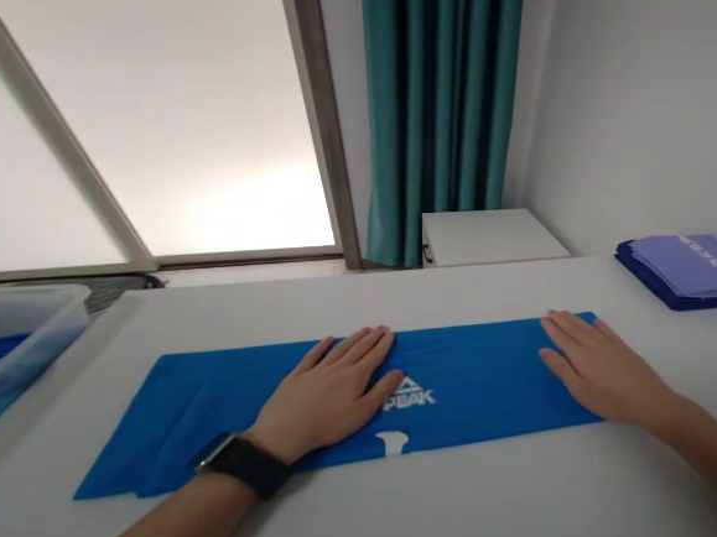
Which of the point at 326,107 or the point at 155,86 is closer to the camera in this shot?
the point at 326,107

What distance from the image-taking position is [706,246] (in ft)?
1.634

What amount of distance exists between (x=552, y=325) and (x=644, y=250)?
10.87 inches

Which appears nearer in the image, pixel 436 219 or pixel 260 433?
pixel 260 433

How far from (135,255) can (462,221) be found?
4.887 feet

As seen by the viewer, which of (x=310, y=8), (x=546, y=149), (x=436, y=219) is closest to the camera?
(x=310, y=8)

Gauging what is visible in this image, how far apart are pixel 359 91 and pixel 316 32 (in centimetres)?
22.8

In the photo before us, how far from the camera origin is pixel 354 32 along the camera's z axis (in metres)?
1.020

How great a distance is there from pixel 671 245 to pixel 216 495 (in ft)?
2.137

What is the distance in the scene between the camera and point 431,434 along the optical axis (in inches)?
14.86

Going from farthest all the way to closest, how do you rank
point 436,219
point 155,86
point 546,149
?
point 155,86 → point 436,219 → point 546,149

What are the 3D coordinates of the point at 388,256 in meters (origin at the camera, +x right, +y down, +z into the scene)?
(0.123, -0.065, 1.668)

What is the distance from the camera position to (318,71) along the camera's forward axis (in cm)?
117.6

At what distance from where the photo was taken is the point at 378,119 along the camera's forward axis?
1187mm

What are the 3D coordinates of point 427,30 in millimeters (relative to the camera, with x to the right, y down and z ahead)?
(167, -858, 947)

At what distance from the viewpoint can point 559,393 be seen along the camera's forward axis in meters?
0.359

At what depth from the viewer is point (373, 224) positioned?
157.3 centimetres

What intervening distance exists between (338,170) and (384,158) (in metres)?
0.244

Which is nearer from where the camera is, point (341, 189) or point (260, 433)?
point (260, 433)

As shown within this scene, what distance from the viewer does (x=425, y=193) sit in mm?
1392

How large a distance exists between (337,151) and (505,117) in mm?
617

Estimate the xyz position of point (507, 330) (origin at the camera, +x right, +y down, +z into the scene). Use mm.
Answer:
(170, 99, 441)

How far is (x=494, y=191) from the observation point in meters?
1.338
